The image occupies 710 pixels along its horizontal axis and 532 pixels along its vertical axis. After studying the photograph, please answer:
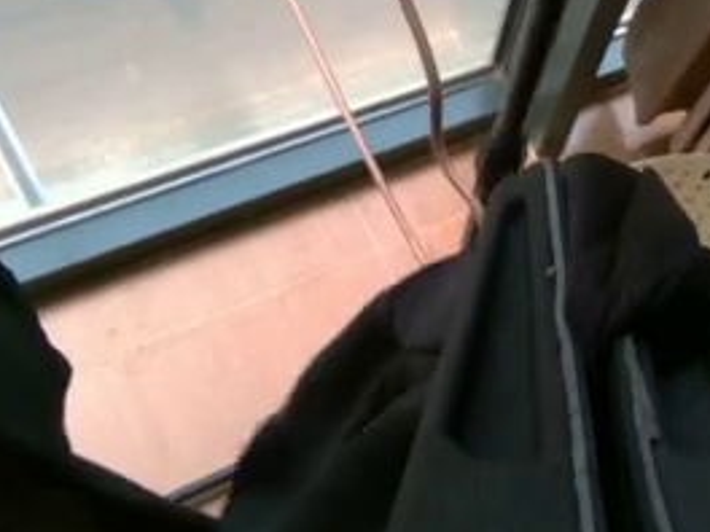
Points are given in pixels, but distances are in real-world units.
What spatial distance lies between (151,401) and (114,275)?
0.22 meters

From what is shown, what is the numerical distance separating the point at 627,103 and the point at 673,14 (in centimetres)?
29.8

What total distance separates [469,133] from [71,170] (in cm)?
64.9

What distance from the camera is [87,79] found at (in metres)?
1.27

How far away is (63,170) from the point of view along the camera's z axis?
1405 millimetres

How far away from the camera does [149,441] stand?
50.50 inches

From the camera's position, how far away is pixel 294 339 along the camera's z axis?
136.5 centimetres

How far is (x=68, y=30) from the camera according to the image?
118.0 cm

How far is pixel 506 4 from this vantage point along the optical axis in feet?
4.83

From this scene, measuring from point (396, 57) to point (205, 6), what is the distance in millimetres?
375

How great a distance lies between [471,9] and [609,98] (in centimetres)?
34.7

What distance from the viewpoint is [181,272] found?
141.6 centimetres

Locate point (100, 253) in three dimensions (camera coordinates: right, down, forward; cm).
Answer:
(-37.2, -2.0, 139.1)

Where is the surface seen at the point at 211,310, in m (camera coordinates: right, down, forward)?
(-0.210, 0.066, 1.386)

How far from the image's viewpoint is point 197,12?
1.23 metres

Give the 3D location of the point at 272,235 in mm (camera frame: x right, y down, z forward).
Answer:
(-125, -51, 1454)

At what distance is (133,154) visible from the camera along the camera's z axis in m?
1.43
